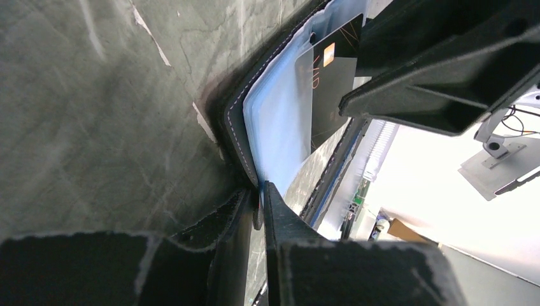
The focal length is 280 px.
- camera-to-point at x=467, y=245 distance: 214.2 cm.
- farther from viewpoint the point at x=533, y=189 vs the point at x=346, y=119: The point at x=533, y=189.
- the point at x=425, y=112 vs the point at x=74, y=113 depth delta: 10.1 cm.
- d(the point at x=457, y=148, the point at x=533, y=189): 46.1 cm.
- larger camera distance the point at x=24, y=108 or the point at x=457, y=148: The point at x=457, y=148.
- distance the point at x=425, y=112 to the point at x=24, y=108: 17.9 cm.
